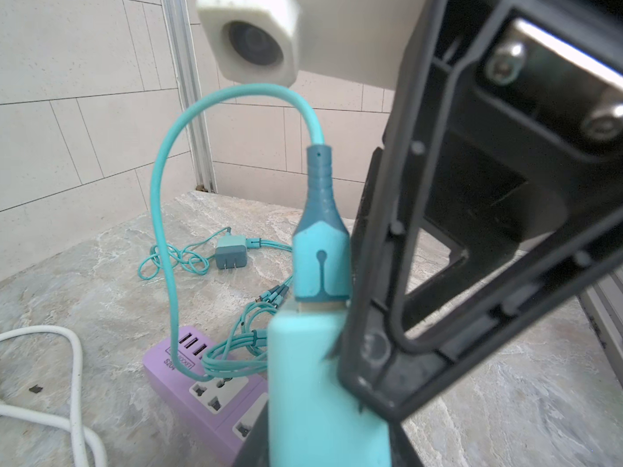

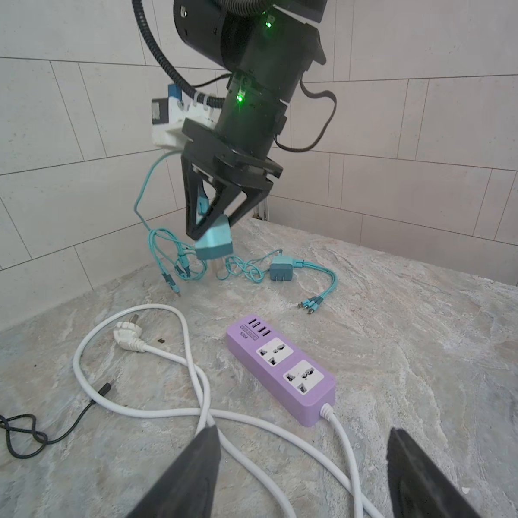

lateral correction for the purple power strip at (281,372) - Left 19 mm
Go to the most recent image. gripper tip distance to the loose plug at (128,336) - 378 mm
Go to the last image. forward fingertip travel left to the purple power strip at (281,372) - 183 mm
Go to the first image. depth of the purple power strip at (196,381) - 238 mm
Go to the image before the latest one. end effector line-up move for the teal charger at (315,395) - Left 1 mm, up 29 mm
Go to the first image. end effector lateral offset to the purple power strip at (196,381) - Left 99 mm
